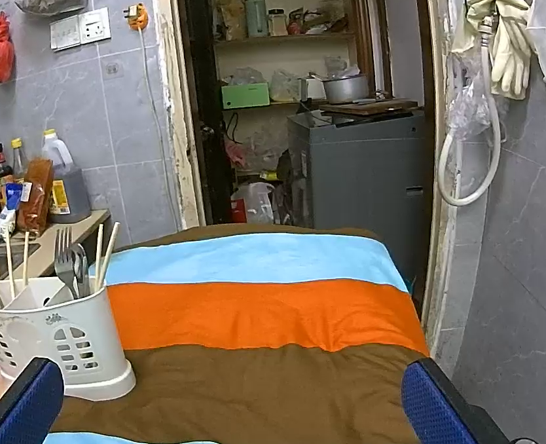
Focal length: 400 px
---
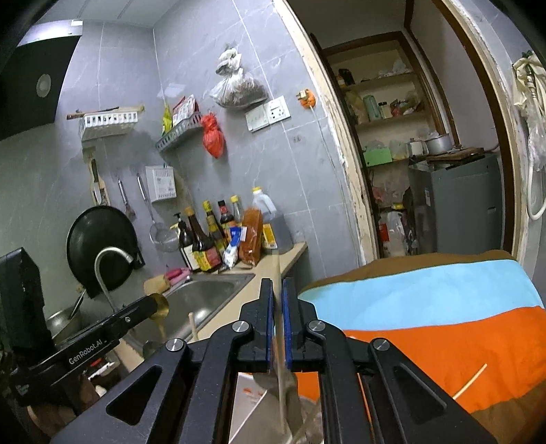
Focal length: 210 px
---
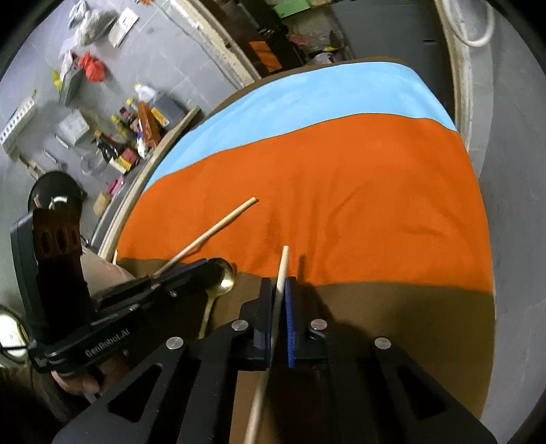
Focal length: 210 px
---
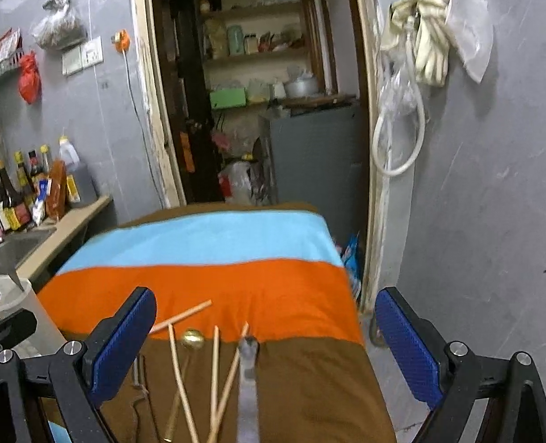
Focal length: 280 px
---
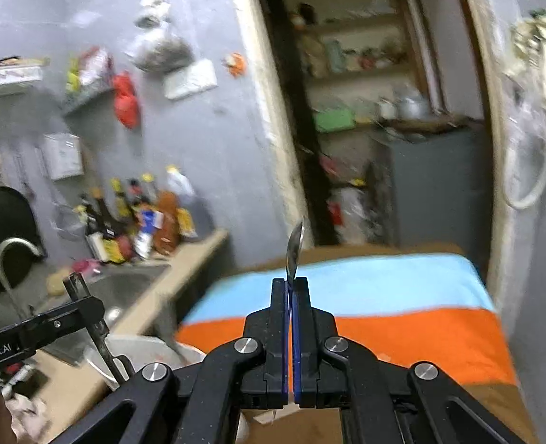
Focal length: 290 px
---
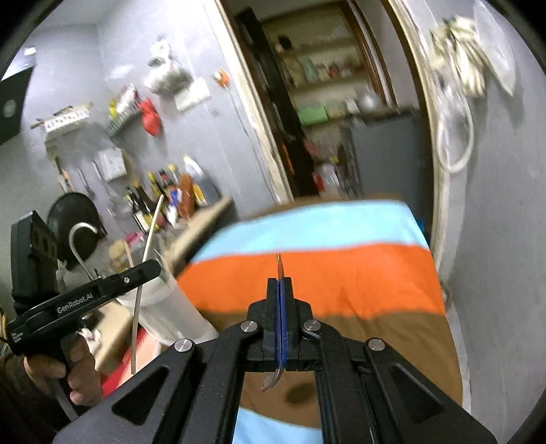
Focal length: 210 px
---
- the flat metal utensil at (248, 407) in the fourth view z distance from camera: 22.0 cm
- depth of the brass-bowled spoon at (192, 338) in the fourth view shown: 29.6 cm
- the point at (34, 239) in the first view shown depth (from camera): 87.3 cm
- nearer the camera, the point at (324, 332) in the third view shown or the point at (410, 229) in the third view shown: The point at (324, 332) in the third view shown
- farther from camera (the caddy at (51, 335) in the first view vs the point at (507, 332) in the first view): The point at (507, 332) in the first view
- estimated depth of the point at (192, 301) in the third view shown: 14.1 cm
